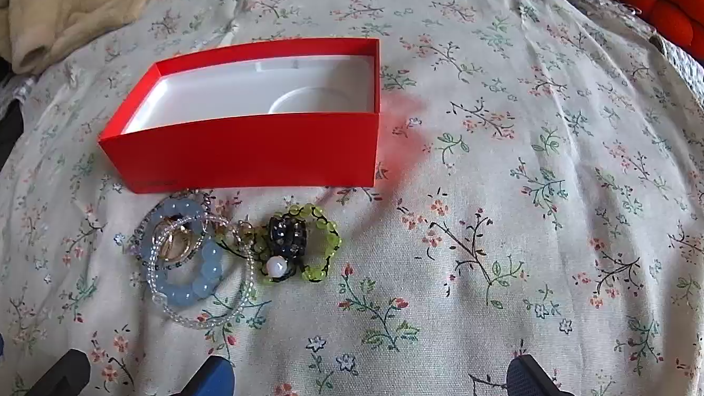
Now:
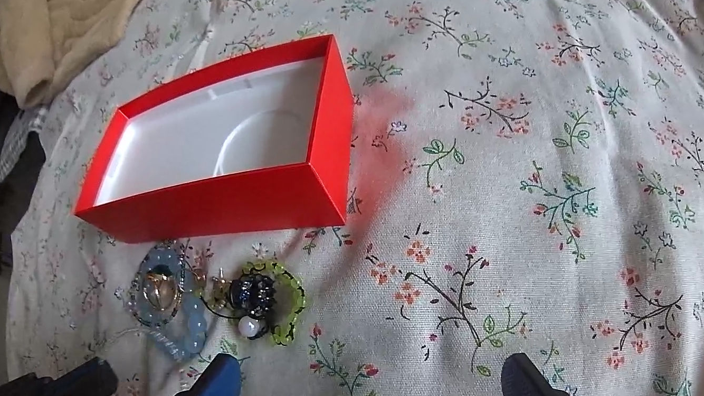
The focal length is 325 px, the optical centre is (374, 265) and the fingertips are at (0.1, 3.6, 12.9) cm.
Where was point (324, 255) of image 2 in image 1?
[357, 207]
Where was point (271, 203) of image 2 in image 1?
[320, 152]
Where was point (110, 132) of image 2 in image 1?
[142, 83]
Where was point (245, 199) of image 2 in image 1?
[296, 144]
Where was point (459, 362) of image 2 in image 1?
[476, 298]
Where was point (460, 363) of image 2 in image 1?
[476, 298]
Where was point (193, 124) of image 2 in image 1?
[236, 88]
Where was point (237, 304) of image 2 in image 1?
[271, 241]
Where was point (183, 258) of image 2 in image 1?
[205, 205]
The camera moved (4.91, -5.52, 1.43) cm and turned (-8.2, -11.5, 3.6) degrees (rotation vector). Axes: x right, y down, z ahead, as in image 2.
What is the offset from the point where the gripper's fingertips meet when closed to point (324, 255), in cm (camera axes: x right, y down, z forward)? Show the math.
In image 1: (357, 207)
Lens distortion: small
Corrected for the turn = (357, 207) rotated by (8.2, 11.5, -3.6) degrees = (418, 156)
Parallax in y = 156 - 255 = -99 px
Pixels from centre = 156 - 265 = -109 px
Depth = (focal length * move down - pixels from centre * move ahead) / parallax = (325 * (-5.52) - (-109) * 1.43) / (-99) = (-1794 - (-155.87)) / (-99) = -1638.13 / (-99) = 16.5 cm
Right of the camera = (x - centre x) * depth / focal length = (324 - 374) * 16.5 / 325 = -2.5 cm
Down from the camera = (y - centre y) * depth / focal length = (255 - 265) * 16.5 / 325 = -0.5 cm
From the fingertips = (right, down, depth) - fingertips = (-2.5, -0.5, 16.5) - (0.1, 3.6, 12.9) = (-2.6, -4.1, 3.6) cm
Is that point where the fingertips would close? no
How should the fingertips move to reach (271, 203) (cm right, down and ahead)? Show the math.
In image 1: (320, 152)
Lens distortion: small
Corrected for the turn = (320, 152) rotated by (8.2, 11.5, -3.6) degrees = (376, 101)
Parallax in x = 376 - 271 = 105 px
Pixels from centre = 376 - 374 = 2 px
Depth = (focal length * move right - pixels from centre * move ahead) / parallax = (325 * 4.91 - 2 * 1.43) / 105 = (1595.75 - 2.86) / 105 = 1592.89 / 105 = 15.2 cm
Right of the camera ~ -5.1 cm
Down from the camera ~ -3.1 cm
From the fingertips = (right, down, depth) - fingertips = (-5.1, -3.1, 15.2) - (0.1, 3.6, 12.9) = (-5.2, -6.7, 2.3) cm
Is that point where the fingertips would close? no
